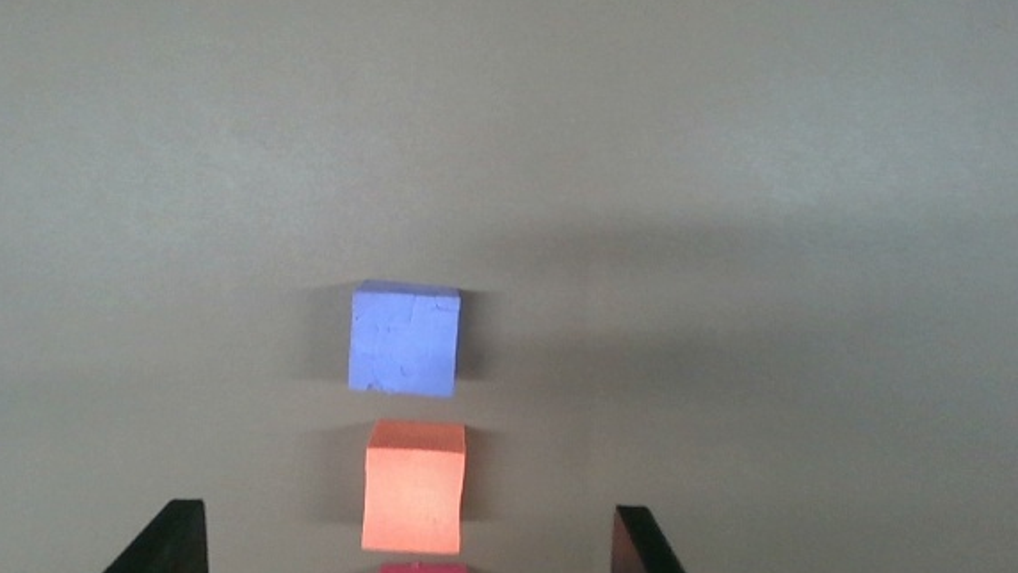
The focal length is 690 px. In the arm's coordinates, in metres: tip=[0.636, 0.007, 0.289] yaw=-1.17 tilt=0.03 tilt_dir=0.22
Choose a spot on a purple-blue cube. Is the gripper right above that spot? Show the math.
Purple-blue cube: pixel (403, 330)
Where the gripper would land: (435, 365)
Offset right in the image ≈ -0.019 m
Offset up in the image ≈ 0.022 m
Image right, in the arm's axes = (cos(yaw), sin(yaw)) = (cos(-1.17), sin(-1.17)) = (0.390, -0.921)
Image up, in the arm's axes = (-sin(yaw), cos(yaw)) = (0.921, 0.390)
Move = offset right × image right + offset up × image up = -0.019 × (0.390, -0.921) + 0.022 × (0.921, 0.390) = (0.013, 0.026) m
New position = tip + move = (0.636, 0.007) + (0.013, 0.026) = (0.649, 0.033) m
Length of the move = √(0.013² + 0.026²) = 0.029 m
Lined up (within 0.02 m)? 0.029 ≥ 0.02, so no
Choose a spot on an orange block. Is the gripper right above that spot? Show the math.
Orange block: pixel (415, 458)
Where the gripper would land: (435, 365)
Offset right in the image ≈ -0.013 m
Offset up in the image ≈ -0.056 m
Image right, in the arm's axes = (cos(yaw), sin(yaw)) = (cos(-1.17), sin(-1.17)) = (0.390, -0.921)
Image up, in the arm's axes = (-sin(yaw), cos(yaw)) = (0.921, 0.390)
Move = offset right × image right + offset up × image up = -0.013 × (0.390, -0.921) + (-0.056) × (0.921, 0.390) = (-0.057, -0.010) m
New position = tip + move = (0.636, 0.007) + (-0.057, -0.010) = (0.579, -0.003) m
Length of the move = √((-0.057)² + (-0.010)²) = 0.058 m
Lined up (within 0.02 m)? 0.058 ≥ 0.02, so no
